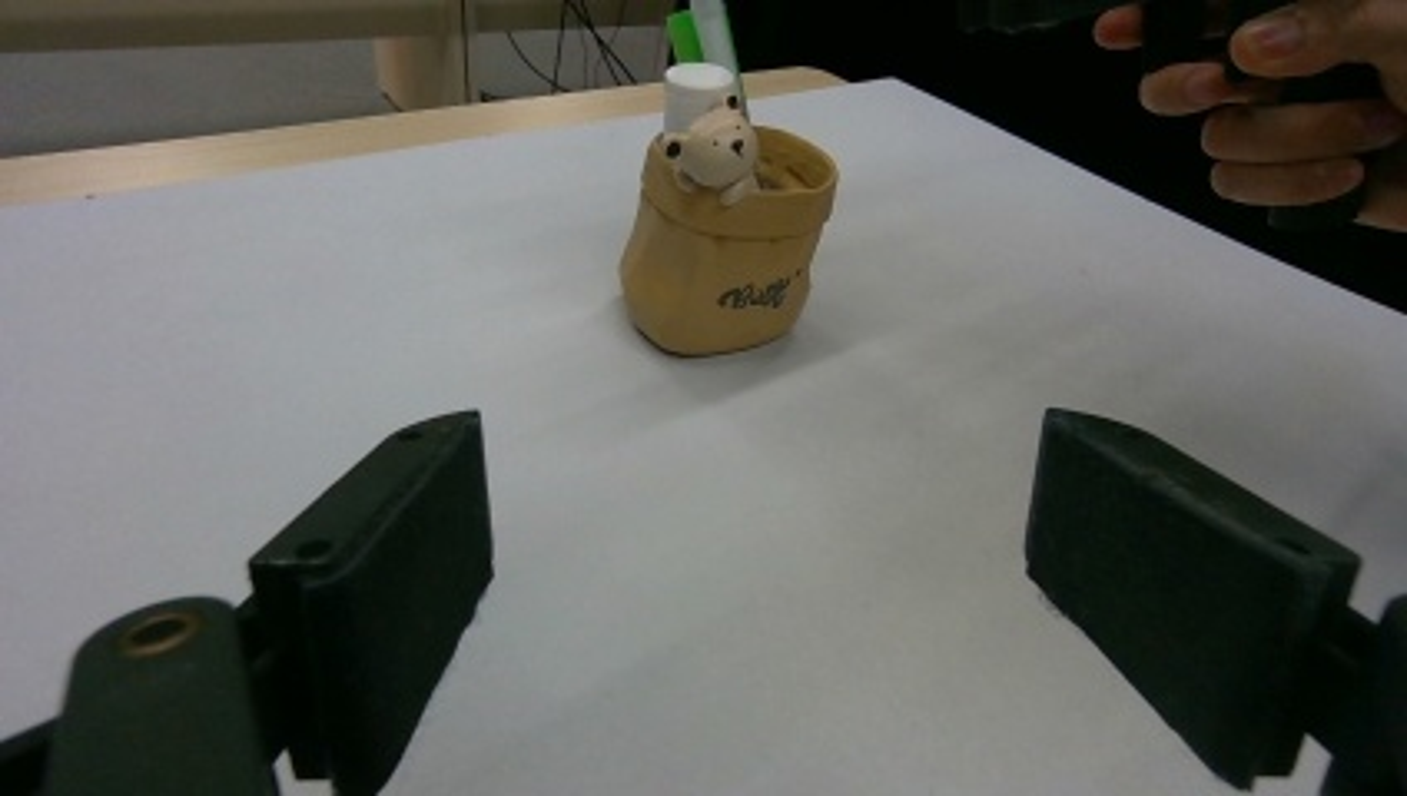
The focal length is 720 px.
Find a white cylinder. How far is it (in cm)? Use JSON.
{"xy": [695, 81], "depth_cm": 25.8}
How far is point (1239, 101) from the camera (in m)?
0.246
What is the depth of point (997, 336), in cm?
36.4
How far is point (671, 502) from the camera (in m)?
0.253
